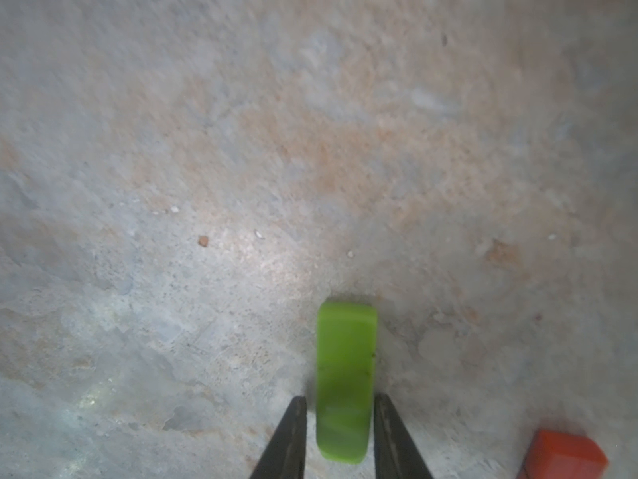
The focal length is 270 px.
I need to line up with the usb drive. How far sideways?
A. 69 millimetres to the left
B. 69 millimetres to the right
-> B
